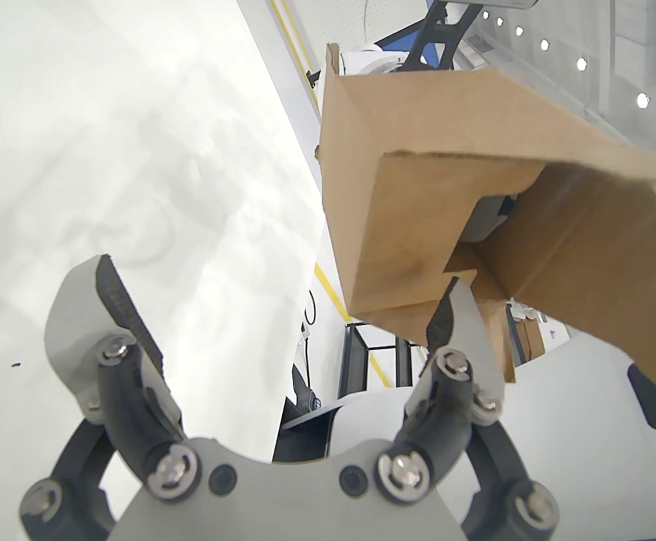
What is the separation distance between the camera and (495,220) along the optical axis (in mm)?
152

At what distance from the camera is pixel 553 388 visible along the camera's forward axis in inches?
15.55

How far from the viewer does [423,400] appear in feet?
0.270

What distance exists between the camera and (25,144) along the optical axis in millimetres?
171

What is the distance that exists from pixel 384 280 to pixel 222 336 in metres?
0.255

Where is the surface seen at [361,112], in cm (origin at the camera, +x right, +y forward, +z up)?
(1.1, 10.5, 5.4)

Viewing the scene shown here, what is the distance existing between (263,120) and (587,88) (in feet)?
19.764

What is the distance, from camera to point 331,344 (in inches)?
84.45

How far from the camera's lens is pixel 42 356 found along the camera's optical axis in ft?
0.537

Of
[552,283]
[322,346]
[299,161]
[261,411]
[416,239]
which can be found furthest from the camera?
[322,346]

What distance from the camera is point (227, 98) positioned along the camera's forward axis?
1.367 ft

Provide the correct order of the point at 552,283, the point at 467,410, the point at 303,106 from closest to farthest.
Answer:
the point at 467,410
the point at 552,283
the point at 303,106

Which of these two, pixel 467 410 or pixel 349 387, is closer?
pixel 467 410

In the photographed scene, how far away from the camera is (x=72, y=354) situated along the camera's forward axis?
0.223 ft

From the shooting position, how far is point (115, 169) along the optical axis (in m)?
0.233

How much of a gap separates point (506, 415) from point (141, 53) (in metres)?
0.600

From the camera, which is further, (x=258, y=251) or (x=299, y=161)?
(x=299, y=161)

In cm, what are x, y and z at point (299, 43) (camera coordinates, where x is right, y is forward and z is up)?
(-23.6, 257.4, 198.4)

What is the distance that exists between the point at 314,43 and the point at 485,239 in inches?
122.08

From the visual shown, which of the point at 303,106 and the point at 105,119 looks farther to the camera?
the point at 303,106

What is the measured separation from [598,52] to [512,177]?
6.086 meters

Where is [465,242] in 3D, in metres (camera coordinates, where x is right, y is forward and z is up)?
(0.073, 0.172, 0.015)

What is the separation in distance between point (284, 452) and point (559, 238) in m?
0.705
